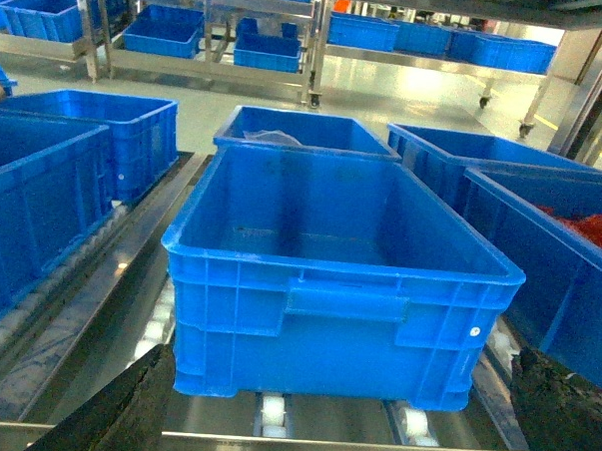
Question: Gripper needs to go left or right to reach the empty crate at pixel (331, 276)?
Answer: right

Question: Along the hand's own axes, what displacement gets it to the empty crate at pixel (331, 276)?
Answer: right by 2.2 cm, down by 12.0 cm, forward by 19.9 cm

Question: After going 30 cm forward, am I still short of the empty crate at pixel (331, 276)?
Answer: no

